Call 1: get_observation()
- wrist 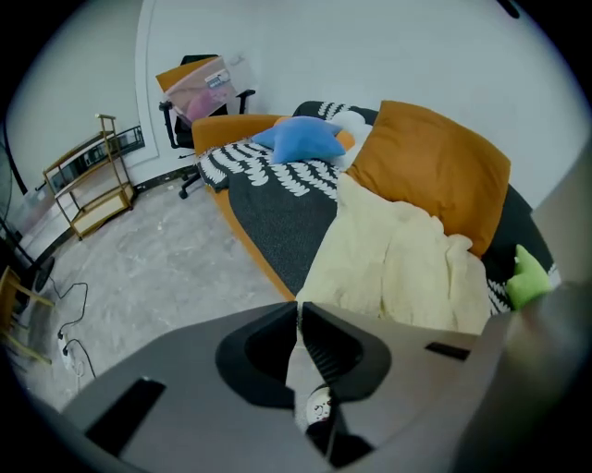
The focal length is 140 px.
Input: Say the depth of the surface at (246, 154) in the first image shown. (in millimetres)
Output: ~503 millimeters
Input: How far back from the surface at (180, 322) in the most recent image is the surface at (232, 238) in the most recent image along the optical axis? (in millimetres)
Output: ~308 millimeters
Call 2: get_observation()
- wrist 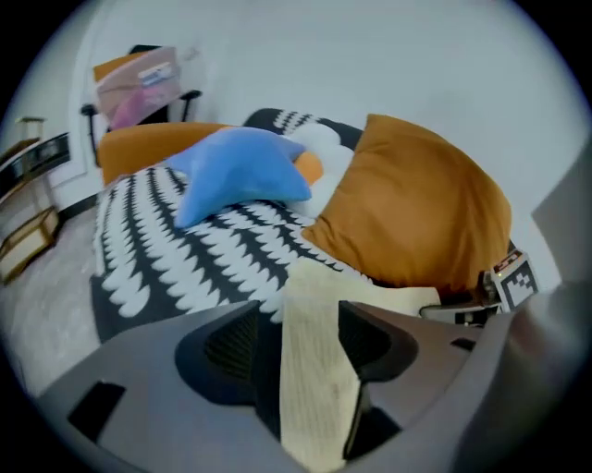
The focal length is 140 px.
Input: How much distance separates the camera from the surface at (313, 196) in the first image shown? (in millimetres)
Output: ~314 millimeters
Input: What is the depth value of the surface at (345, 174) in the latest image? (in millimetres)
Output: ~276 millimeters
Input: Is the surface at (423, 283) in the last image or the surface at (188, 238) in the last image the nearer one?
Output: the surface at (188, 238) in the last image
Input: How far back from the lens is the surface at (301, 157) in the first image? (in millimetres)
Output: ~454 millimeters
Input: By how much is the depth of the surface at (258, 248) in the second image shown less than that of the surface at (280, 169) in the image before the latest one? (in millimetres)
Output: 141 millimeters
